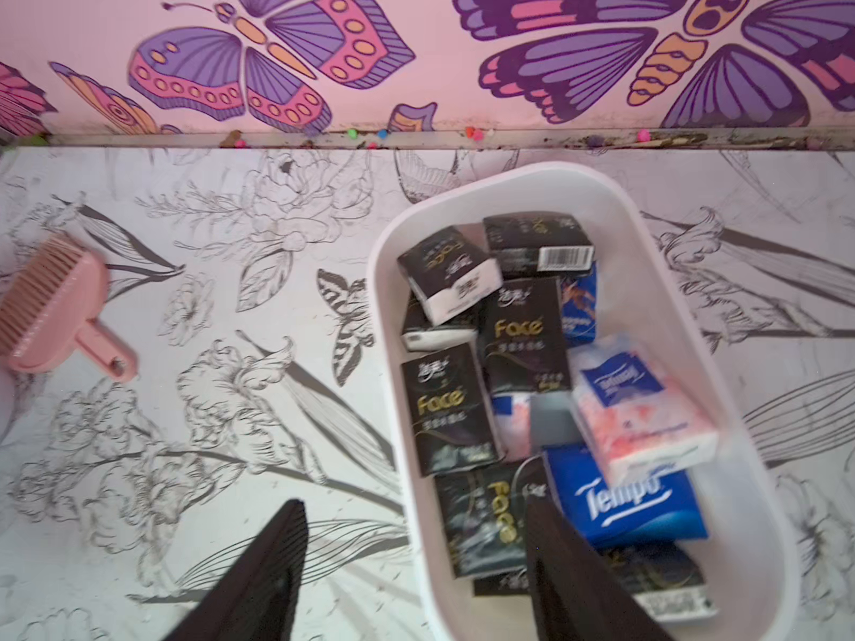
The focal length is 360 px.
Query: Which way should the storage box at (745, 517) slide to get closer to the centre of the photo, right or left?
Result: left
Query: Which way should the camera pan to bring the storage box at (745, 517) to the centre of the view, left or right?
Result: right
